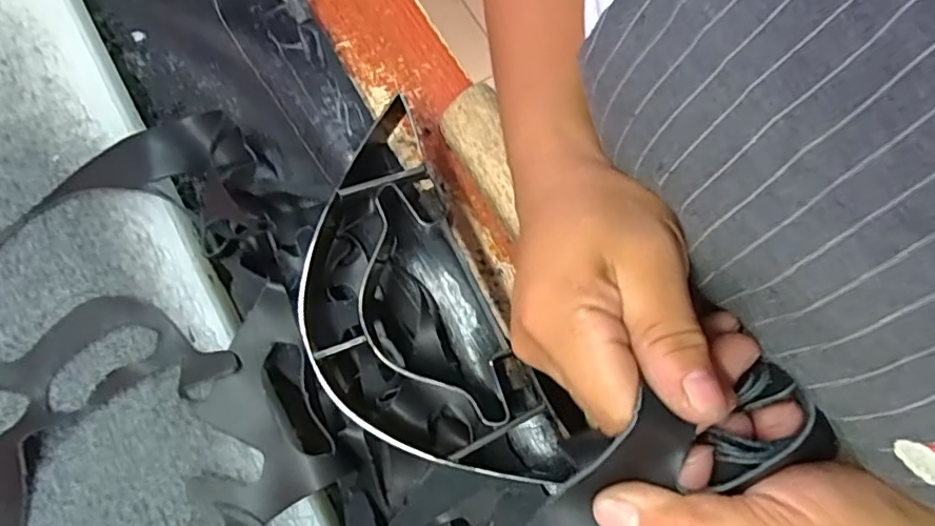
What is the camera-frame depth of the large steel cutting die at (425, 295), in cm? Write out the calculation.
Opposite edges: (364, 135), (560, 484)
Real span parallel to the image plane: about 24.7 cm
Apparent span = sqrt((560 - 364)^2 + (484 - 135)^2) = 400 px
Focal length: about 610 px
Depth = focal length * real span / apparent span = 610 * 24.7 / 400 = 37.7 cm
